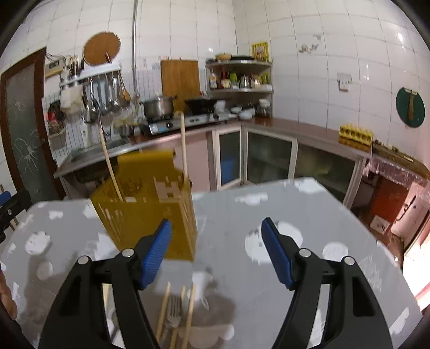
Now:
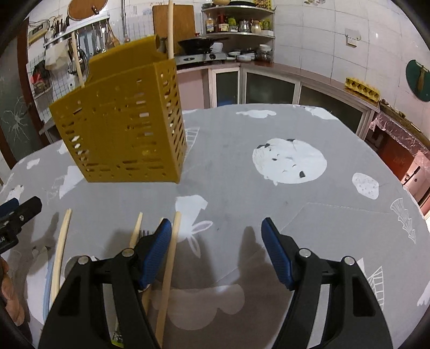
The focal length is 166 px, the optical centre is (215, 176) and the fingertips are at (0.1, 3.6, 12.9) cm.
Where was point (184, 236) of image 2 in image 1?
[198, 297]
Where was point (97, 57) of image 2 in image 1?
[124, 159]
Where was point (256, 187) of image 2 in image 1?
[245, 265]
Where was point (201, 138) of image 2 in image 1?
[208, 226]
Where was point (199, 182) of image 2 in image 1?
[207, 262]
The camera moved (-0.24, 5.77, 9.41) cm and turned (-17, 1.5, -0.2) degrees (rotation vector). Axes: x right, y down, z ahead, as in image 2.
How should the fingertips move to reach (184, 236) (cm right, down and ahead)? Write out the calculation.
Same point in image 1: (198, 297)
Lens distortion: too large to triangulate
Depth by eye ≈ 13.9 cm
Right of the camera ≈ -2.8 cm
Down from the camera ≈ 5.4 cm
Offset = (right, down, depth) - fingertips = (-2.8, 5.4, 13.9) - (0.1, 3.6, 12.9) = (-2.9, 1.8, 1.0) cm
Would closing now pinch that exact spot? no
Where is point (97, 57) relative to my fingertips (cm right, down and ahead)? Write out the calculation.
Same point in image 1: (124, 159)
Lens distortion: too large to triangulate
Depth by eye ≈ 13.5 cm
Right of the camera ≈ -16.0 cm
Down from the camera ≈ -16.0 cm
Offset = (right, down, depth) - fingertips = (-16.0, -16.0, 13.5) - (0.1, 3.6, 12.9) = (-16.1, -19.6, 0.6) cm
Would closing now pinch that exact spot? no
